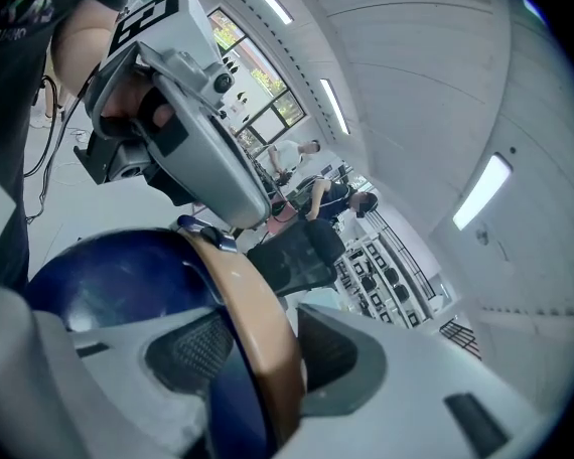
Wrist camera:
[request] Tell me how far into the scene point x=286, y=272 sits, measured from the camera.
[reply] 1.05 metres
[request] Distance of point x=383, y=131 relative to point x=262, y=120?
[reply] 2.95 metres
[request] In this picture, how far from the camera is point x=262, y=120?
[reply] 3.52 metres
